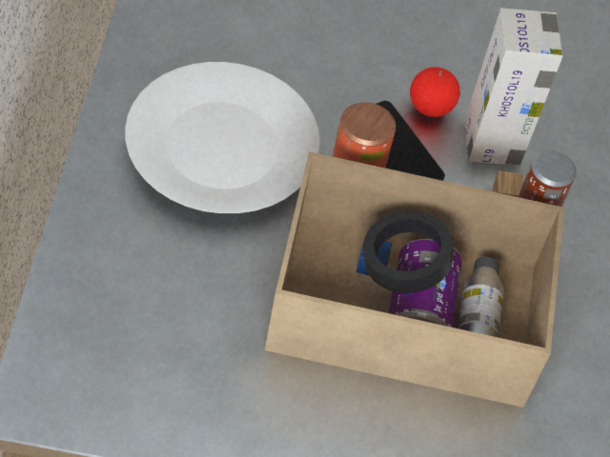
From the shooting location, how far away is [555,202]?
5.498 ft

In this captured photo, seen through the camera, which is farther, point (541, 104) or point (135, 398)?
point (541, 104)

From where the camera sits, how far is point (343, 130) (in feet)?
5.499

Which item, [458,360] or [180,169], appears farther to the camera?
[180,169]

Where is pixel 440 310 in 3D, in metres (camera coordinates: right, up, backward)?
(0.151, -0.092, -1.601)

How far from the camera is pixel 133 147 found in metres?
1.749

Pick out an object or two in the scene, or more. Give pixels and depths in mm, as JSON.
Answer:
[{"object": "bottle", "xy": [482, 299], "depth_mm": 1645}, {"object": "box", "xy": [513, 86], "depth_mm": 1707}]

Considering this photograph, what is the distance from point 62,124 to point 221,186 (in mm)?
734

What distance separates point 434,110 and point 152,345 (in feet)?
1.600

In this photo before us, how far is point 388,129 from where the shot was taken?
5.515 ft

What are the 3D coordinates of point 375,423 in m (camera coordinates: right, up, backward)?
(0.078, -0.216, -1.592)

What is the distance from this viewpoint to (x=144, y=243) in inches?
66.72

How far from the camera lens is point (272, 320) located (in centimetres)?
157.6

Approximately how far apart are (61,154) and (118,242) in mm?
802

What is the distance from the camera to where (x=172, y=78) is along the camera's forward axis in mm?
1820

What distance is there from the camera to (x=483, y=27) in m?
1.967

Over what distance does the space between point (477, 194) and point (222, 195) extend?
0.312 m

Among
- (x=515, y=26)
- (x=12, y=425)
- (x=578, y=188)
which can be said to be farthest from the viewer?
(x=578, y=188)
